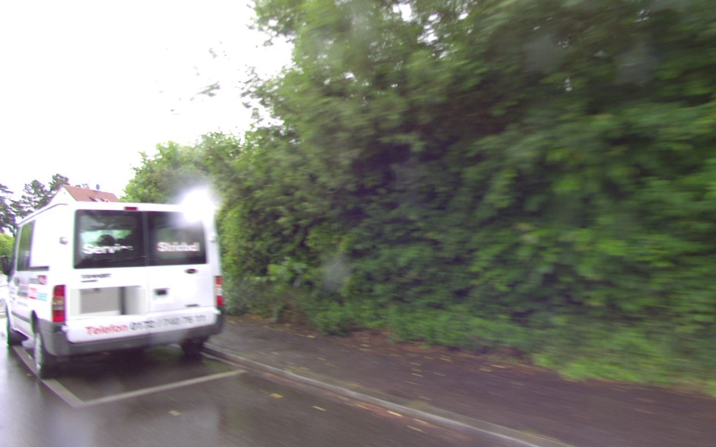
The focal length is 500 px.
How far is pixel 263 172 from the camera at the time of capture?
9.33 metres

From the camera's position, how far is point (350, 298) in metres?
8.11

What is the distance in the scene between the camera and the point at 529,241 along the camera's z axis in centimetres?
564

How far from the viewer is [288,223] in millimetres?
7881

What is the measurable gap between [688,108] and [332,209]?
4918 millimetres

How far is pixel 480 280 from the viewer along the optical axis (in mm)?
6229

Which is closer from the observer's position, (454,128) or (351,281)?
(454,128)

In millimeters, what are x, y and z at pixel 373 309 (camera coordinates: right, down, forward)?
(239, 1297, 7565)

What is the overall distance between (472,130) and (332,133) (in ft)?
5.82

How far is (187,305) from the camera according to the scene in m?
6.09

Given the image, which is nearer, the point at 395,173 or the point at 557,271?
the point at 557,271

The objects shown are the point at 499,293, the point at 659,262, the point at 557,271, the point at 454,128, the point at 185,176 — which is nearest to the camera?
the point at 659,262

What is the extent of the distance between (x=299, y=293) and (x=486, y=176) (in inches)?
164

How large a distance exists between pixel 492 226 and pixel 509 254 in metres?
0.39

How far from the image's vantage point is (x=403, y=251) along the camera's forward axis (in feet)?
22.5

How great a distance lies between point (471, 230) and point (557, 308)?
1.39 m

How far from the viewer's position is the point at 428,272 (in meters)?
6.51

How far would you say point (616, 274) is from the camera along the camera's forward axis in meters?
4.76

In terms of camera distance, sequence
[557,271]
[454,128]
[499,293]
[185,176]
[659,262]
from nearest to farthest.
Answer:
[659,262]
[557,271]
[499,293]
[454,128]
[185,176]

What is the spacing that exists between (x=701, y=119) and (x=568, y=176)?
4.23 ft

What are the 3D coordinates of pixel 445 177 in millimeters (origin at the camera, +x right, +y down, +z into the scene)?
(1127, -570, 6299)

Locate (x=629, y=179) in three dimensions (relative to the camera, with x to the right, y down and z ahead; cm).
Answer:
(276, -44, 492)
